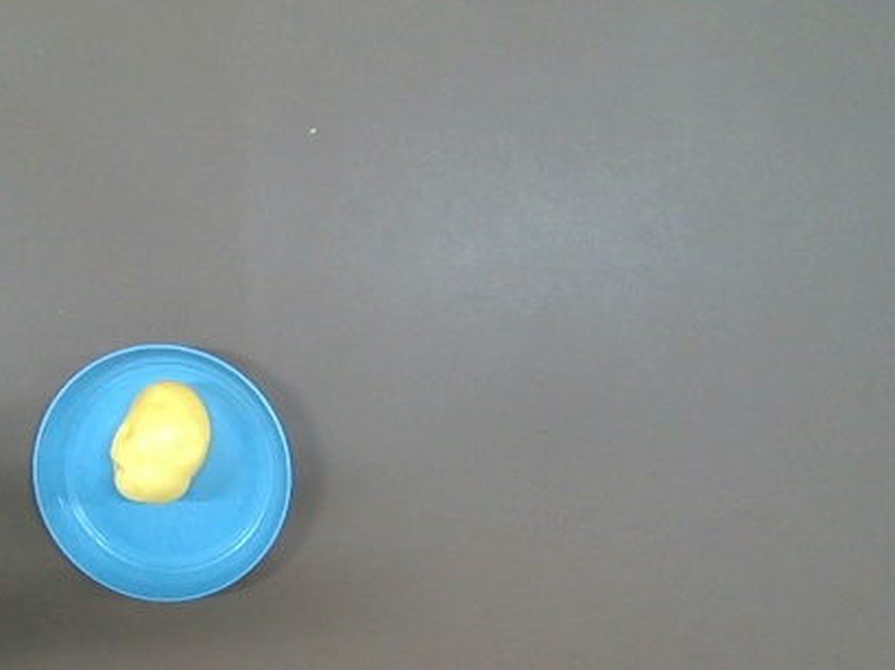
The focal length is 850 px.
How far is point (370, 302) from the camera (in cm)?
65.0
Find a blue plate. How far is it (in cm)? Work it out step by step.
Pixel: (188, 548)
Endpoints: (33, 473), (291, 473)
Span in the image = 291 − 33 = 258 px
Actual span ≈ 19.8 cm
Depth = focal length × actual span ÷ span in the image = 850 × 19.8 ÷ 258 = 65.2 cm
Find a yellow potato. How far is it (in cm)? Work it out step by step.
Pixel: (160, 450)
Endpoints: (131, 498), (192, 389)
Span in the image = √((192 − 131)² + (498 − 389)²) = 125 px
Actual span ≈ 9.1 cm
Depth = focal length × actual span ÷ span in the image = 850 × 9.1 ÷ 125 = 61.9 cm
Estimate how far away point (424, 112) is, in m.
0.630
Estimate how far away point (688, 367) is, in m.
0.651
